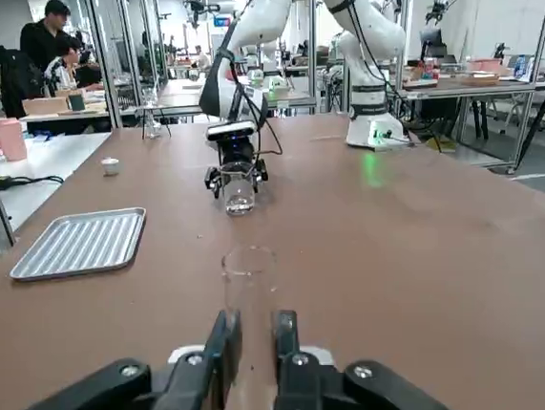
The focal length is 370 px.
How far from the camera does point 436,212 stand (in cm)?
78.9

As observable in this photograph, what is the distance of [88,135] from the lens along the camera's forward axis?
1765mm

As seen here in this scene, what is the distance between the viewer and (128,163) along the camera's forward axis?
1244 mm

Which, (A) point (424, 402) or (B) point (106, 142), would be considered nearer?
(A) point (424, 402)

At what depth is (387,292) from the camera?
54.5 cm

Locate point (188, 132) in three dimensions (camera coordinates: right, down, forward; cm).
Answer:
(-37.8, -32.7, 167.8)

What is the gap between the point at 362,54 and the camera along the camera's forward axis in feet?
3.895

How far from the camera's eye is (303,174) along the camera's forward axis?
105.7 centimetres

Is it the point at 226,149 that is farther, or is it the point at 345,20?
the point at 345,20

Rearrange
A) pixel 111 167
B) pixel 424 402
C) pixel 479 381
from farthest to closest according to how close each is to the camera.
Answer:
pixel 111 167
pixel 479 381
pixel 424 402

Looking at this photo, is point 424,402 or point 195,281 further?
point 195,281

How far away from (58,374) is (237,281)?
0.426 m

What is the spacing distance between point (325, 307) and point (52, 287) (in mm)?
438

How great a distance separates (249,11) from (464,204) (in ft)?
2.176

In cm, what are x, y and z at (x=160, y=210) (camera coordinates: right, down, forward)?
(-26.1, 1.4, 86.9)

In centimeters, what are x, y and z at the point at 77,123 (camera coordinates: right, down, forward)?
(-126.4, -52.7, 241.7)

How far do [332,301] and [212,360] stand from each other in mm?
445

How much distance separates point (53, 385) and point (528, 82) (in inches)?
147.41

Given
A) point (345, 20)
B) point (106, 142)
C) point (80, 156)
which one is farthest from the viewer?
point (106, 142)

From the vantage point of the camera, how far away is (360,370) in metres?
0.102

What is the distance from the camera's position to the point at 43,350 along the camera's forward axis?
0.470m

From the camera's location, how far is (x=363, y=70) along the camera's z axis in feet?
4.010

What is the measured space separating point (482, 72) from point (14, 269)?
3.466m
